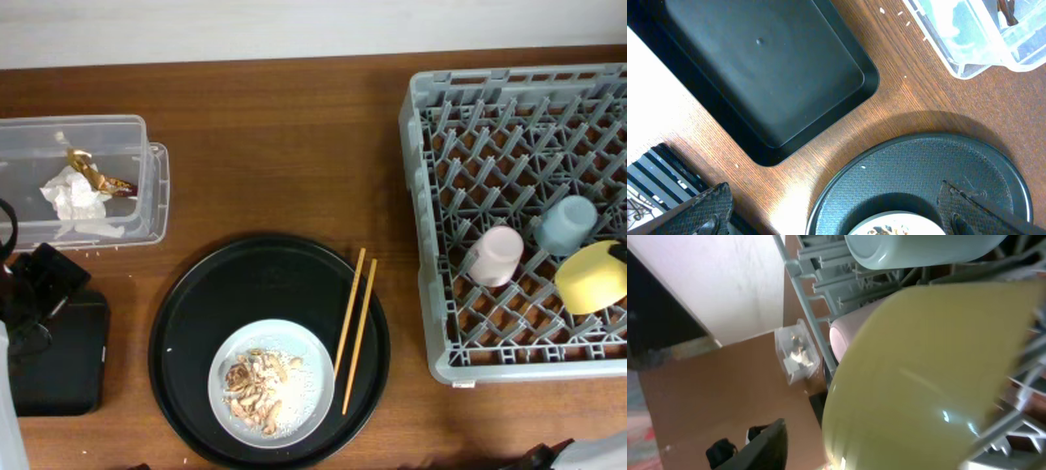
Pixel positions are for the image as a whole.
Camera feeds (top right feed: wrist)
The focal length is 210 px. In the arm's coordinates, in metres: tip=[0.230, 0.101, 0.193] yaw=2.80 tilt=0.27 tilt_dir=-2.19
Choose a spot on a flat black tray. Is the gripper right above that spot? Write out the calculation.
Flat black tray: at (765, 72)
Going straight down, the gripper lands at: (825, 113)
Gap right in the image ≈ -0.081 m
Gap up in the image ≈ 0.056 m
Image right, in the arm's axes = (cos(yaw), sin(yaw)) = (cos(2.80), sin(2.80)) = (-0.942, 0.335)
Image up, in the arm's axes = (-sin(yaw), cos(yaw)) = (-0.335, -0.942)
Move = gap right × image right + gap up × image up = -0.081 × (-0.942, 0.335) + 0.056 × (-0.335, -0.942) = (0.058, -0.080) m
New position = tip + move = (0.230, 0.101) + (0.058, -0.080) = (0.288, 0.021) m
Distance to move = √(0.058² + (-0.080)²) = 0.099 m
Lined up (within 0.02 m)? 0.099 ≥ 0.02, so no
